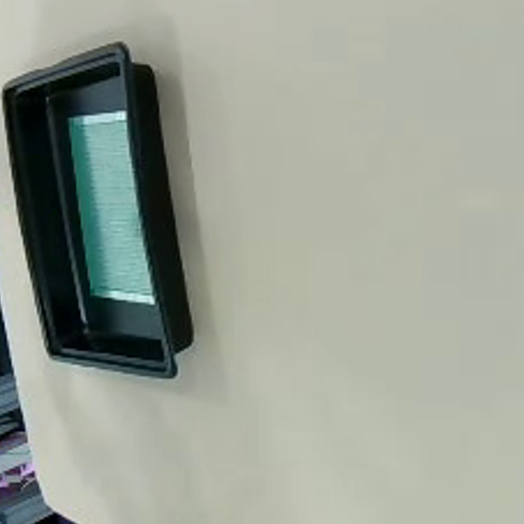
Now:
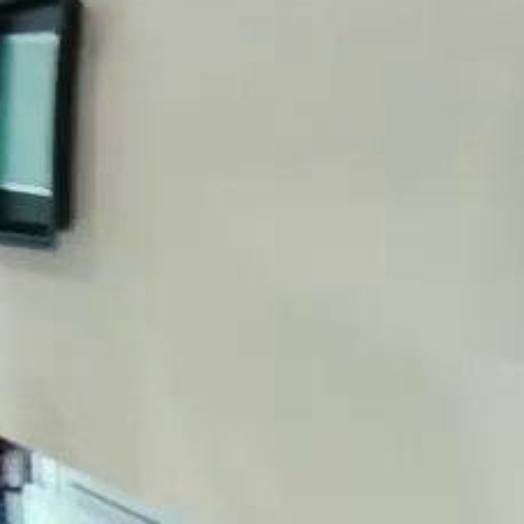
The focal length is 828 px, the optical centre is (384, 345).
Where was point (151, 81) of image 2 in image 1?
[257, 164]
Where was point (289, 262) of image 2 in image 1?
[475, 388]
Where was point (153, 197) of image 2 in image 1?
[285, 308]
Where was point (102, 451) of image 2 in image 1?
out of view
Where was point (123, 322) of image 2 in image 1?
[272, 453]
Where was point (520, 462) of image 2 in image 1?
out of view
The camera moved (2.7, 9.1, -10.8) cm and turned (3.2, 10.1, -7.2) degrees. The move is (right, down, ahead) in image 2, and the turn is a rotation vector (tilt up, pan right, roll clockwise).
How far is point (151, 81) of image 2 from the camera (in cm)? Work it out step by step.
In image 1: (257, 164)
Lens distortion: too large to triangulate
Estimated depth ~ 50.8 cm
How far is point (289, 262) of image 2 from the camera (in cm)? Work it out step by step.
In image 1: (475, 388)
Lens distortion: small
Corrected for the turn = (475, 388) rotated by (-3.2, -10.1, 7.2) degrees = (320, 436)
Parallax in y = 436 - 262 = 174 px
Pixels from centre = 436 - 345 = 91 px
Depth = (focal length * move down - pixels from centre * move ahead) / parallax = (828 * 9.1 - 91 * (-10.8)) / 174 = (7534.8 - (-982.8)) / 174 = 8517.6 / 174 = 49.0 cm
